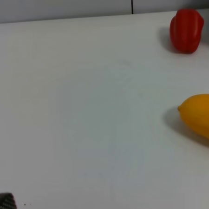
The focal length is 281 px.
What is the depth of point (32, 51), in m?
0.565
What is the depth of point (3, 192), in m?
0.365
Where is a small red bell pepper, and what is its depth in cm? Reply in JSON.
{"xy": [187, 30], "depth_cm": 53.3}
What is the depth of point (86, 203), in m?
0.356
